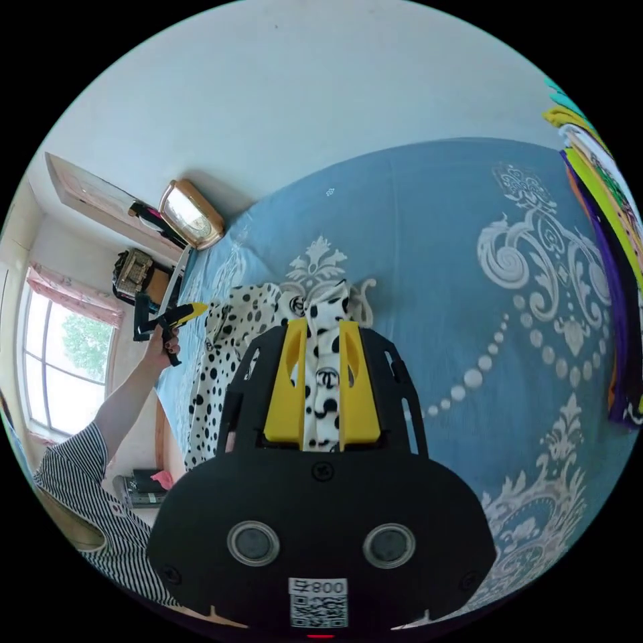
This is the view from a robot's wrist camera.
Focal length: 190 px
Of the spot at pixel (204, 252) and the spot at pixel (309, 296), the one nearer the lens is the spot at pixel (309, 296).
Of the spot at pixel (386, 325) and the spot at pixel (250, 303), the one nearer the lens is the spot at pixel (386, 325).
Of the spot at pixel (388, 264) and the spot at pixel (424, 316), the one nearer the lens is the spot at pixel (424, 316).
The z-distance from the camera to the spot at pixel (416, 240) is 282 mm.
In the real scene, the spot at pixel (388, 264) and the spot at pixel (204, 252) are separated by 1215 mm, point to point.
The estimated distance from the spot at pixel (250, 303) to the spot at pixel (309, 296) is 211 mm.
